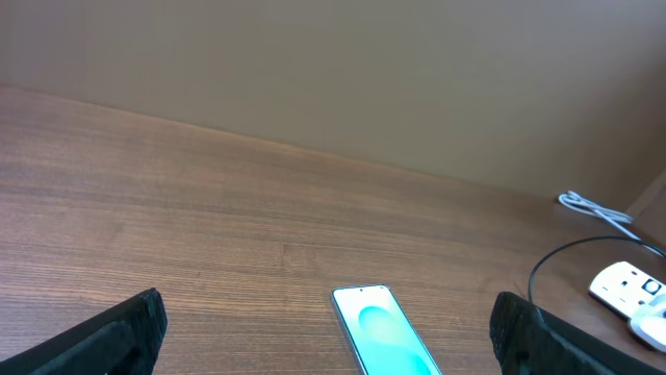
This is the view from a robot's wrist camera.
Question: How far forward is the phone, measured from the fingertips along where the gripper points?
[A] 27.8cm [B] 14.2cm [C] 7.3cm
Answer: [B] 14.2cm

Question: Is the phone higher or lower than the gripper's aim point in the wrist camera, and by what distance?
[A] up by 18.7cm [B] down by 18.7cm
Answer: [B] down by 18.7cm

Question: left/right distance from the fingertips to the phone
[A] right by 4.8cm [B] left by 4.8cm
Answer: [A] right by 4.8cm

